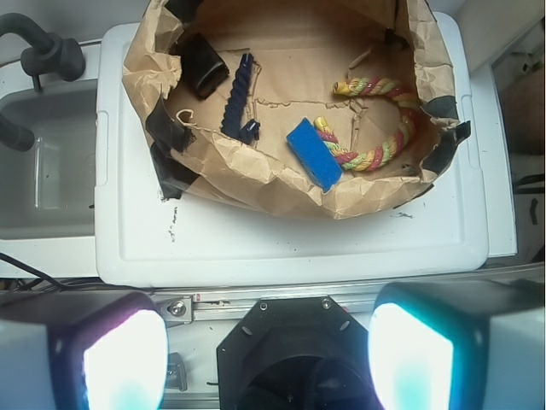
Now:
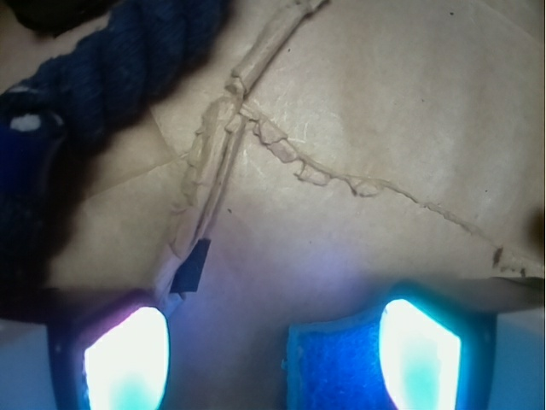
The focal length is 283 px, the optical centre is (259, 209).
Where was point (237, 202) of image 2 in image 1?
[260, 117]
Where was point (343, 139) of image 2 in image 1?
[277, 96]
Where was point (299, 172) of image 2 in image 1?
[270, 106]
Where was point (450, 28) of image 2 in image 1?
[291, 61]
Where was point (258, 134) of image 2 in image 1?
[258, 102]
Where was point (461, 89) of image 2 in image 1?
[299, 73]
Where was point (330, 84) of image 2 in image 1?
[269, 86]
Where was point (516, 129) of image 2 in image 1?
[318, 75]
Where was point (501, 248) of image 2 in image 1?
[326, 103]
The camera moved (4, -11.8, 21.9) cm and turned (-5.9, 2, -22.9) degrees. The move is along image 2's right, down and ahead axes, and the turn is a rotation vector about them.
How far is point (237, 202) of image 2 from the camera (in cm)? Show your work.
Same point in image 1: (260, 117)
Lens distortion: small
Corrected for the turn = (260, 117) rotated by (5.9, -2, 22.9) degrees = (293, 91)
Parallax in y = 91 - 202 = -111 px
Pixels from centre = 91 - 209 = -118 px
Depth = (focal length * move down - pixels from centre * move ahead) / parallax = (283 * (-11.8) - (-118) * 21.9) / (-111) = (-3339.4 - (-2584.2)) / (-111) = -755.2 / (-111) = 6.8 cm
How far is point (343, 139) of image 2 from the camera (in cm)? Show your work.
Same point in image 1: (277, 96)
Lens distortion: small
Corrected for the turn = (277, 96) rotated by (5.9, -2, 22.9) degrees = (318, 77)
Parallax in y = 77 - 139 = -62 px
Pixels from centre = 77 - 209 = -132 px
Depth = (focal length * move down - pixels from centre * move ahead) / parallax = (283 * (-11.8) - (-132) * 21.9) / (-62) = (-3339.4 - (-2890.8)) / (-62) = -448.6 / (-62) = 7.2 cm
